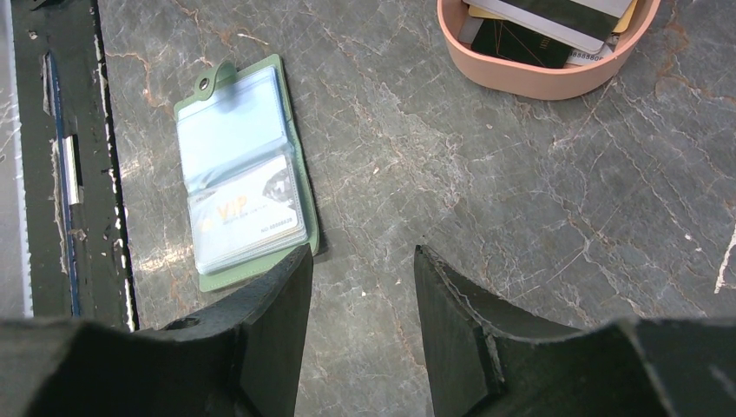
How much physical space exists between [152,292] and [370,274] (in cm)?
18.6

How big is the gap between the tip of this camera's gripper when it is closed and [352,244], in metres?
0.10

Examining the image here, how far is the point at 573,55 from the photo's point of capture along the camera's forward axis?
0.20 m

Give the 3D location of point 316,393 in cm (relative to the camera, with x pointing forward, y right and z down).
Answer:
(24.0, -3.2, 11.8)

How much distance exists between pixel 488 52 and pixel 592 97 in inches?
2.50

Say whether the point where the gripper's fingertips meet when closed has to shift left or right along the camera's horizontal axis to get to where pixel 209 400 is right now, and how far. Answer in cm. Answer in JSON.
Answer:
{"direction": "left", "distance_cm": 2.3}

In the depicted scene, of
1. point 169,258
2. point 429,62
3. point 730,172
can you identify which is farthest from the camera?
point 169,258

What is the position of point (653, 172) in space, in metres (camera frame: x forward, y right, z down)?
(0.194, 0.149, -0.019)

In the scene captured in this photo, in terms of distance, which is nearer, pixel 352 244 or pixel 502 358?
pixel 502 358

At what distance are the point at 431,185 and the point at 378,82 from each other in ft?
0.27

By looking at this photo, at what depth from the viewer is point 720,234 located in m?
0.18

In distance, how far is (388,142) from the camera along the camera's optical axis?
0.25 meters

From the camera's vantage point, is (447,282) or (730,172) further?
(730,172)

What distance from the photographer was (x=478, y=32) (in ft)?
0.74

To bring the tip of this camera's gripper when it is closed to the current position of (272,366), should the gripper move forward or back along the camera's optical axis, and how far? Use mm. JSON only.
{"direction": "back", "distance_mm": 65}

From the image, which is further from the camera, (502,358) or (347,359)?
(347,359)

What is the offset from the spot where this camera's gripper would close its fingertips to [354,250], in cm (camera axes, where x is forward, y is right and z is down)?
(9.5, -0.6, 1.0)

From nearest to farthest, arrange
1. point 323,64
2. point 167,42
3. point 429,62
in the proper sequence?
point 429,62
point 323,64
point 167,42

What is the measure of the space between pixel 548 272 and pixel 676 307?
2.31 inches

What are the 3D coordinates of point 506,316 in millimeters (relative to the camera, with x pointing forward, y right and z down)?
(78, 29, 22)

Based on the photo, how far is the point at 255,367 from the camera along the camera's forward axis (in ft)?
0.24

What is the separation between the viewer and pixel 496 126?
22.4 centimetres

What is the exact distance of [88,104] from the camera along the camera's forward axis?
14.09 inches

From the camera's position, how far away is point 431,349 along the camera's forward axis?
109mm

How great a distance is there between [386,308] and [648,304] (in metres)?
0.14

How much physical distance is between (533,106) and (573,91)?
0.077 ft

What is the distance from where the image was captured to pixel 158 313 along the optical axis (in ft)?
0.96
